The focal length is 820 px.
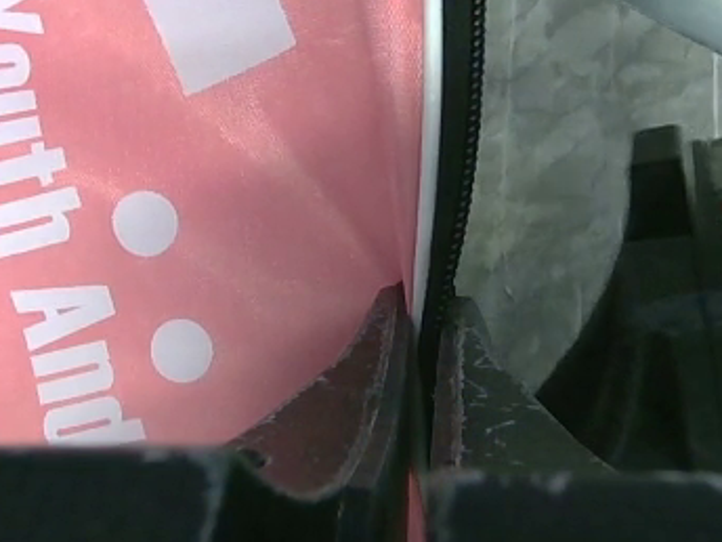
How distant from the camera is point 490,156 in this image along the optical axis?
0.769ft

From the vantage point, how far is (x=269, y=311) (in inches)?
7.02

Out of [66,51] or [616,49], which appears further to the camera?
[616,49]

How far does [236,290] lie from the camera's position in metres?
0.182

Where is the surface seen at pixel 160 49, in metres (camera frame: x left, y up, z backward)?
(0.042, 0.047, -0.179)

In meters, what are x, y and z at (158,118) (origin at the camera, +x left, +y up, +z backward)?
(0.043, 0.033, -0.181)

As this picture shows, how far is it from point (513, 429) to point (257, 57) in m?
0.112

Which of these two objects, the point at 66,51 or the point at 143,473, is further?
the point at 66,51

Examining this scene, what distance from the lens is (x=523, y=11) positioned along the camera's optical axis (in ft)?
0.766

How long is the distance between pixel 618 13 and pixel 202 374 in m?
0.162

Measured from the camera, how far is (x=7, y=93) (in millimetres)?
187

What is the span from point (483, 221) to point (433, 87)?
112 mm

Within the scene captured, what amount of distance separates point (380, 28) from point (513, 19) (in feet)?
0.310

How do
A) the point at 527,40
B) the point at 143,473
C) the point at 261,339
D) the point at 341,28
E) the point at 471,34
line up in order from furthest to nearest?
the point at 527,40, the point at 261,339, the point at 341,28, the point at 471,34, the point at 143,473

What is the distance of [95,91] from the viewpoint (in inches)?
7.23

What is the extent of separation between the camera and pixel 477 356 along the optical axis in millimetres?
110

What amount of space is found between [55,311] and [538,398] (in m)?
0.111

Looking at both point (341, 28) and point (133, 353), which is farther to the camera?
point (133, 353)

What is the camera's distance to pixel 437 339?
0.120 metres

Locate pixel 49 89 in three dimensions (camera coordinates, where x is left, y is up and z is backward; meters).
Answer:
(0.067, 0.040, -0.185)

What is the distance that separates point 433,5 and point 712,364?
0.068 meters

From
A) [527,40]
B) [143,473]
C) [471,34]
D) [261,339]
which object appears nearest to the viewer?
[143,473]

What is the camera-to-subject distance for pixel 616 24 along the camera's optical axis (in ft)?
0.796
